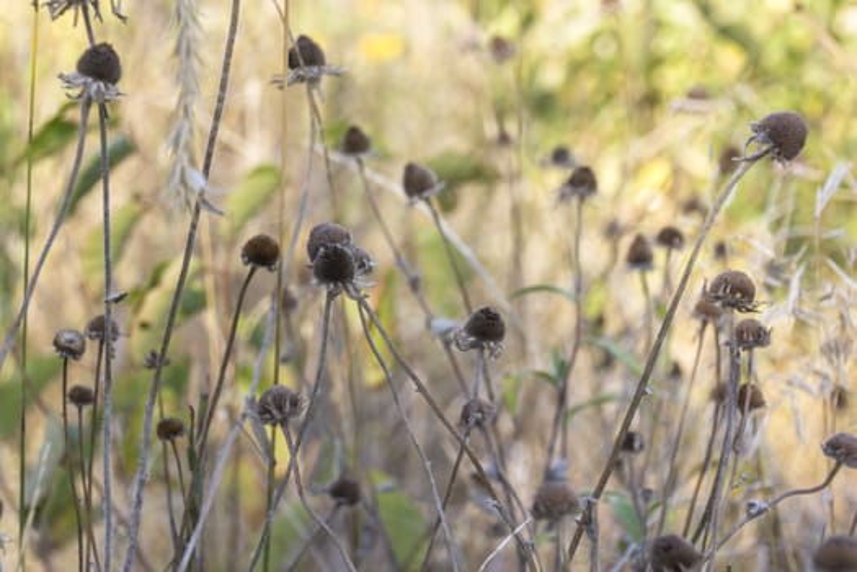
In the real world, how wide is the brown seed pod located at <781, 134> (inches)?
=> 0.6 inches
Edge to edge, how wide is the dead coneflower located at <95, 74> (inches)?
=> 0.8 inches
How far into the scene is the thin plant stem located at <661, 342>, counting from the camera (inches)?
=> 19.6 inches
